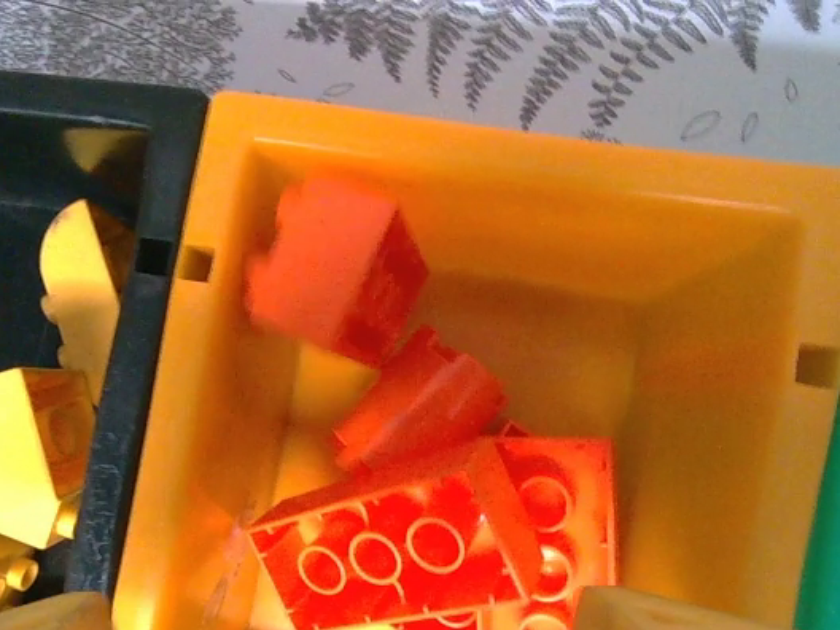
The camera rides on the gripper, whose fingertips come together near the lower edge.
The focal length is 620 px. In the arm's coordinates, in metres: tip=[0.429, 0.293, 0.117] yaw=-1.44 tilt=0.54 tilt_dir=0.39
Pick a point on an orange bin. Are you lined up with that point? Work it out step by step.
Orange bin: pixel (646, 295)
Going straight down, the gripper lands at: (374, 553)
Error right in the image ≈ 0.071 m
Error up in the image ≈ 0.062 m
Image right, in the arm's axes = (cos(yaw), sin(yaw)) = (cos(-1.44), sin(-1.44)) = (0.130, -0.991)
Image up, in the arm's axes = (-sin(yaw), cos(yaw)) = (0.991, 0.130)
Move = error right * image right + error up * image up = 0.071 * (0.130, -0.991) + 0.062 * (0.991, 0.130) = (0.071, -0.062) m
New position = tip + move = (0.429, 0.293) + (0.071, -0.062) = (0.500, 0.231) m
Distance to move = sqrt(0.071^2 + (-0.062)^2) = 0.094 m
Lined up (within 0.02 m)? 0.094 >= 0.02, so no
